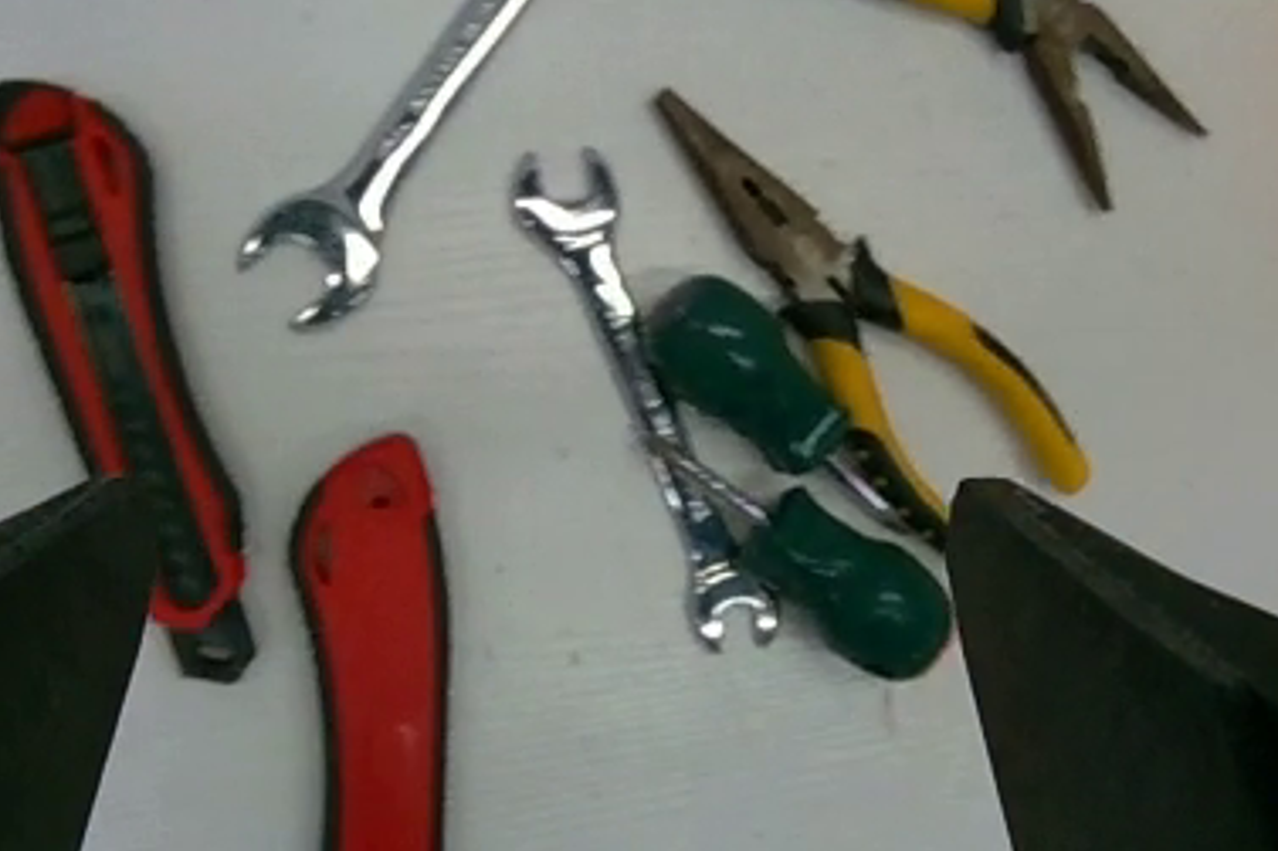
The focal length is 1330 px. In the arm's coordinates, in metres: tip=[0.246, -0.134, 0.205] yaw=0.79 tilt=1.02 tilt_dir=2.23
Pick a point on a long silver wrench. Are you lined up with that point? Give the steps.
Long silver wrench: pixel (459, 76)
Going straight down, the gripper lands at: (431, 515)
Gap right in the picture ≈ 0.007 m
Gap up in the picture ≈ 0.119 m
Picture right, in the arm's axes = (cos(yaw), sin(yaw)) = (cos(0.79), sin(0.79)) = (0.704, 0.710)
Picture up, in the arm's axes = (-sin(yaw), cos(yaw)) = (-0.710, 0.704)
Move = gap right × picture right + gap up × picture up = 0.007 × (0.704, 0.710) + 0.119 × (-0.710, 0.704) = (-0.080, 0.089) m
Goal = tip + move = (0.246, -0.134) + (-0.080, 0.089) = (0.166, -0.045) m
Length of the move = √((-0.080)² + 0.089²) = 0.120 m
Lined up (within 0.02 m)? 0.120 ≥ 0.02, so no
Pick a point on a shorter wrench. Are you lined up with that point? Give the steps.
Shorter wrench: pixel (605, 276)
Going straight down, the gripper lands at: (431, 515)
Gap right in the picture ≈ 0.048 m
Gap up in the picture ≈ 0.066 m
Picture right, in the arm's axes = (cos(yaw), sin(yaw)) = (cos(0.79), sin(0.79)) = (0.704, 0.710)
Picture up, in the arm's axes = (-sin(yaw), cos(yaw)) = (-0.710, 0.704)
Move = gap right × picture right + gap up × picture up = 0.048 × (0.704, 0.710) + 0.066 × (-0.710, 0.704) = (-0.013, 0.081) m
Goal = tip + move = (0.246, -0.134) + (-0.013, 0.081) = (0.233, -0.053) m
Length of the move = √((-0.013)² + 0.081²) = 0.082 m
Lined up (within 0.02 m)? 0.082 ≥ 0.02, so no
